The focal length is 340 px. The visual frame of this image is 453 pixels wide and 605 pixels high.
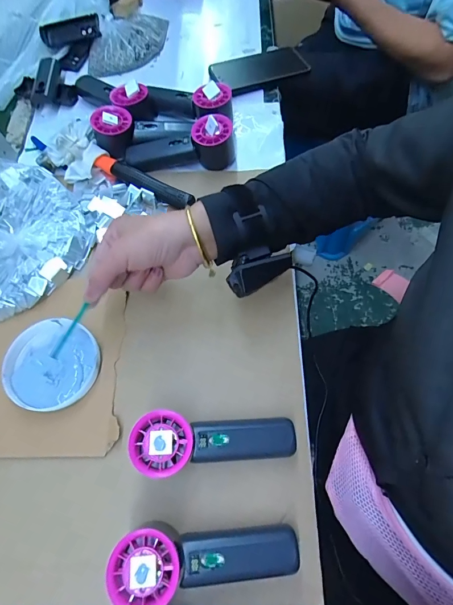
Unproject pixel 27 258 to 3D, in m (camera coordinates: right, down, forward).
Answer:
(-0.245, -0.054, 0.419)

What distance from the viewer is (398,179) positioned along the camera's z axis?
30.5cm

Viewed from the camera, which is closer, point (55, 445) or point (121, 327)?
point (55, 445)

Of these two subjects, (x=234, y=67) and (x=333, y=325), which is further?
(x=333, y=325)

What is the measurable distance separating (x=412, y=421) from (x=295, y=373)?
0.179m

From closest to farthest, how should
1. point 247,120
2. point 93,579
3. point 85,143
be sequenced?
1. point 93,579
2. point 85,143
3. point 247,120

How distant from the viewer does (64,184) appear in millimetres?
497

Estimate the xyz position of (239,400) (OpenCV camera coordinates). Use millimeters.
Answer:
(15, 116, 404)

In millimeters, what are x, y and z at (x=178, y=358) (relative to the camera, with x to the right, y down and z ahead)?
(-57, 66, 407)

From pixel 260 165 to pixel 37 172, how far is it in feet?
1.055

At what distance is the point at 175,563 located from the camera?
10.91 inches

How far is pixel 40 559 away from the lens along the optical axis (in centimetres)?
31.8

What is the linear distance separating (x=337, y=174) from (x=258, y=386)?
9.84 inches

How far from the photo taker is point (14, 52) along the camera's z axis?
0.619 m

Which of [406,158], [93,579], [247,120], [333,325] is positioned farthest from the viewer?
[333,325]

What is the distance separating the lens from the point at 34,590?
30.6 centimetres

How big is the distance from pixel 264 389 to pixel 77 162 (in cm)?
40.0

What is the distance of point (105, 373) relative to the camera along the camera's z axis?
38.6 centimetres

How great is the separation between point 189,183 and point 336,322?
2.717ft

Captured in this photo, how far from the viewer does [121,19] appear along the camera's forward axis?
64.8 cm

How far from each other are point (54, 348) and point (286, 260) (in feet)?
0.924

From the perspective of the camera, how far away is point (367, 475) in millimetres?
376

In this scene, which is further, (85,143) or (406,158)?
(85,143)
